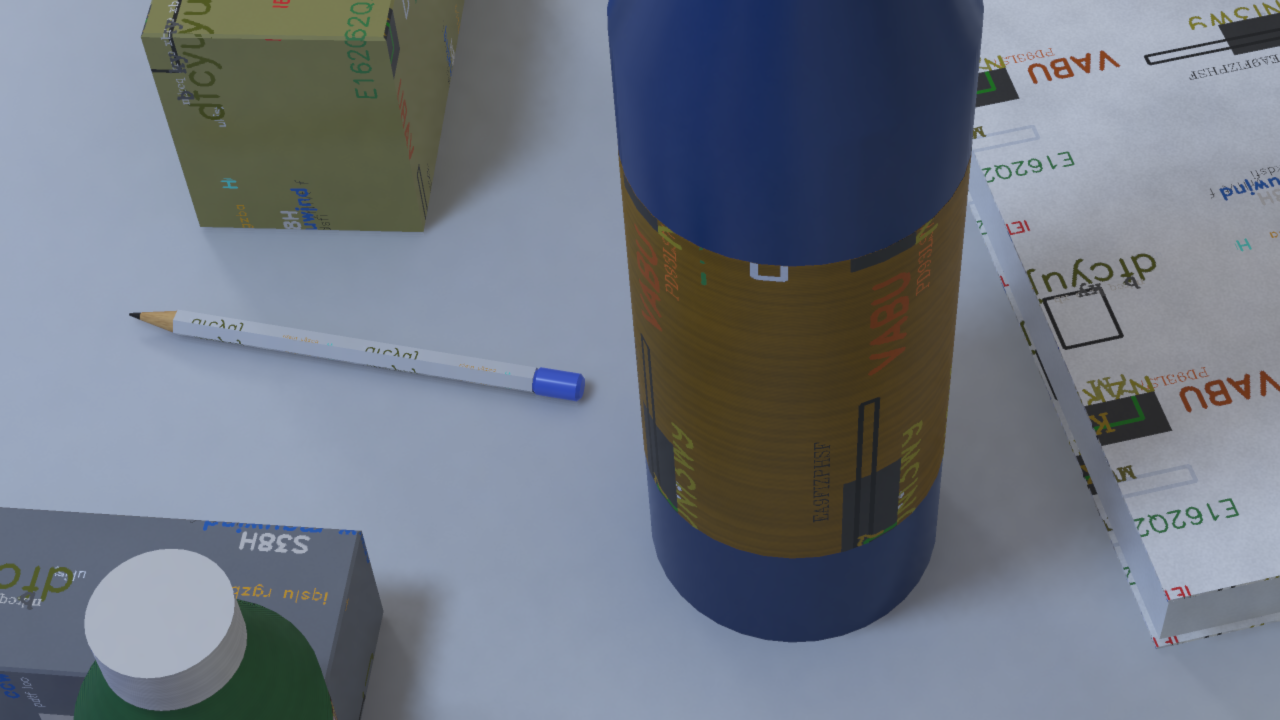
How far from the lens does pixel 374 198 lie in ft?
2.173

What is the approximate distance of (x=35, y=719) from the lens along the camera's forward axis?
0.562 meters

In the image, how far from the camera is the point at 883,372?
49.9 centimetres

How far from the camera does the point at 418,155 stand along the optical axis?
66.1cm

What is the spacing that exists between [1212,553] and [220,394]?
10.82 inches

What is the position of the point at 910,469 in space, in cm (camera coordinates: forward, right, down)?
(53.9, 6.4, 2.6)

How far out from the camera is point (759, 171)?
1.449 ft

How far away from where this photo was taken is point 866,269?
0.467 meters

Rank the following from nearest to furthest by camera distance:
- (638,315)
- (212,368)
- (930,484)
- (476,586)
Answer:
(638,315)
(930,484)
(476,586)
(212,368)

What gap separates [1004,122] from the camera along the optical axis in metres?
0.656

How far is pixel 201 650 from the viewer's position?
445 mm

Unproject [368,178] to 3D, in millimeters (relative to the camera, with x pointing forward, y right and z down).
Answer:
(655, -79, -52)

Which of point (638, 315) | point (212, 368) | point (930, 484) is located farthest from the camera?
point (212, 368)

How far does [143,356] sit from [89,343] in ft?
0.057

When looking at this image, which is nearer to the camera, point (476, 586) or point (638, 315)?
point (638, 315)

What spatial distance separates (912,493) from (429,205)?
0.200 m

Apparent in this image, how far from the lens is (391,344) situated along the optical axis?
639mm

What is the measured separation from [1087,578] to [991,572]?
25 mm

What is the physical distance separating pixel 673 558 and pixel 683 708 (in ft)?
0.126

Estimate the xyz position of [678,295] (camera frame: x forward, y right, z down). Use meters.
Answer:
(0.486, 0.008, -0.014)

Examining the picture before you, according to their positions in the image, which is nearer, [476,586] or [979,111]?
[476,586]

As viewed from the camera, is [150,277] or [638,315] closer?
[638,315]
